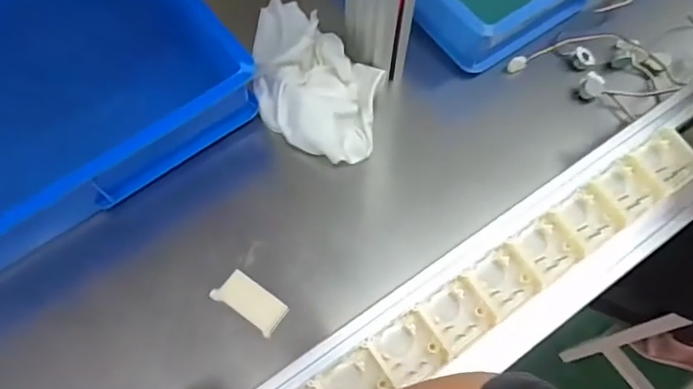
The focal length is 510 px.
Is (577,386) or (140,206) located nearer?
(140,206)

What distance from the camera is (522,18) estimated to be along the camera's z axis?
60.8cm

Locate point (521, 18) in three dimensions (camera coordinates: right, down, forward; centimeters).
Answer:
(20.9, -21.0, 60.7)

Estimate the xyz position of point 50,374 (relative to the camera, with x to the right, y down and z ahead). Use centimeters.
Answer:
(-33.5, 20.3, 57.5)

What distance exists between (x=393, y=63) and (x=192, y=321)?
400 mm

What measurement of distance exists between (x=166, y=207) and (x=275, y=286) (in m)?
0.16

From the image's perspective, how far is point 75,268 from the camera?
60.3 cm

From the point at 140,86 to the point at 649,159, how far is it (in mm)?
1040

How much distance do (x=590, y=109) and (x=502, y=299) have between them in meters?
0.38

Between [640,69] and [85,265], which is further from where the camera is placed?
[640,69]

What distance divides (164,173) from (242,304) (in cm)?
19.1

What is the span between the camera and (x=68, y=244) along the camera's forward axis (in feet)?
1.96

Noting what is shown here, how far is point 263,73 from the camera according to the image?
2.141 feet

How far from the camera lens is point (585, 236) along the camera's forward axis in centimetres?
45.3

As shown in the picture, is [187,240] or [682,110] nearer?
[682,110]

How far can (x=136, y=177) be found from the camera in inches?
23.38

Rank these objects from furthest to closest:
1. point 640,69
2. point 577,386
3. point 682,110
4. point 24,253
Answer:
point 577,386, point 640,69, point 24,253, point 682,110

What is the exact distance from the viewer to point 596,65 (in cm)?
70.1

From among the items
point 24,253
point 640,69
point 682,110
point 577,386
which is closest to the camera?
point 682,110

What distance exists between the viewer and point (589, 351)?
1.18m

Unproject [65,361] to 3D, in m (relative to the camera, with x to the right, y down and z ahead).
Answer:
(-0.321, 0.191, 0.581)

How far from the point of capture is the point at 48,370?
0.58 metres

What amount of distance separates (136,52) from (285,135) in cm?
65.0
